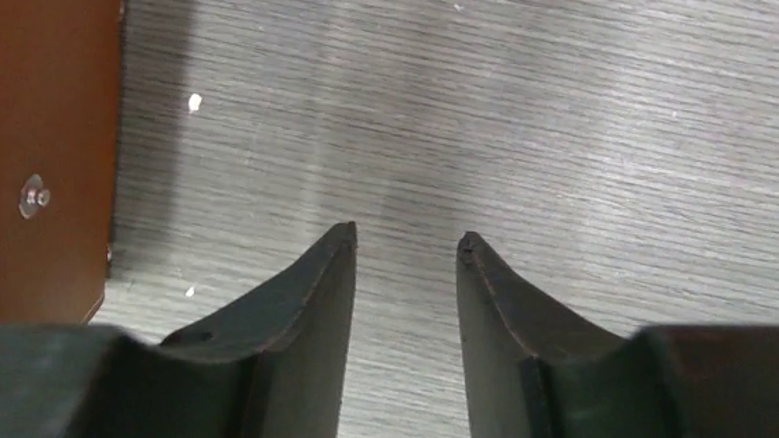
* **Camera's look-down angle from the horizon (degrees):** 71
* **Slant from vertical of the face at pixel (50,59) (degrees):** 5
